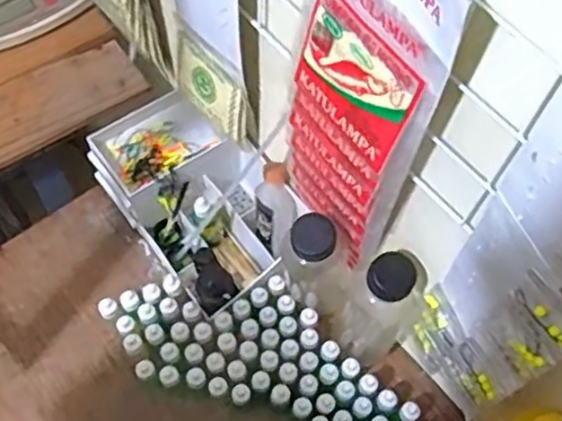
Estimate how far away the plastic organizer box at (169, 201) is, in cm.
75.9
